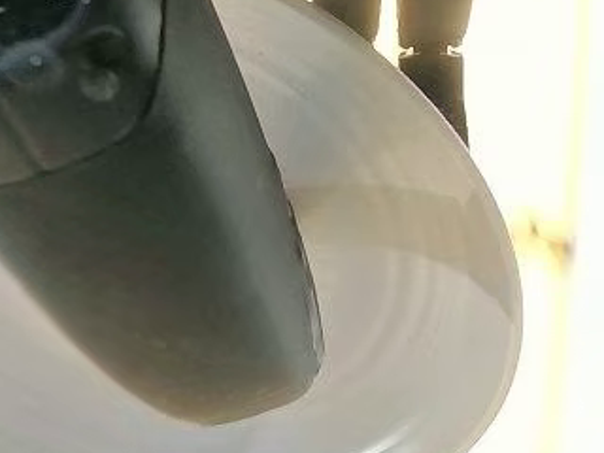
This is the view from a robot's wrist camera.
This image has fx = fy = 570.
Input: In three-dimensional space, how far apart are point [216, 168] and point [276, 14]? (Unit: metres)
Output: 0.047 metres
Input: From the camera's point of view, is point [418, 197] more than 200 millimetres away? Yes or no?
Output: no
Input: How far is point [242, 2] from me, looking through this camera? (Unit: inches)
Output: 3.8 inches
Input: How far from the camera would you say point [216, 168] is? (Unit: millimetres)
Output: 61 millimetres
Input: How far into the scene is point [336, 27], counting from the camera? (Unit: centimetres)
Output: 9.7 centimetres
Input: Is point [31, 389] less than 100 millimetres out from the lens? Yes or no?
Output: no
